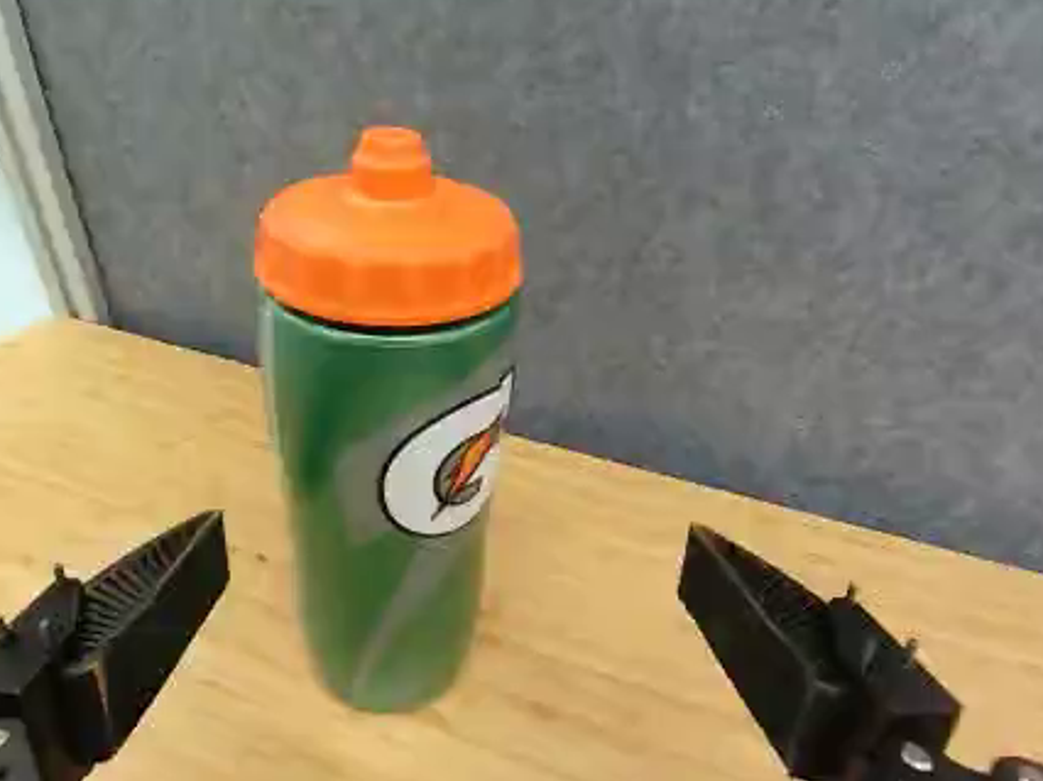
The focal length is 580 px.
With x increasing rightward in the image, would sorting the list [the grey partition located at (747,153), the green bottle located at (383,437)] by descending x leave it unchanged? yes
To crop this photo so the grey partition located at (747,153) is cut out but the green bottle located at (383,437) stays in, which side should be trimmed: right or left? right
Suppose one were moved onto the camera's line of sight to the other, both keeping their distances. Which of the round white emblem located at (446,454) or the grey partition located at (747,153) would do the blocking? the round white emblem
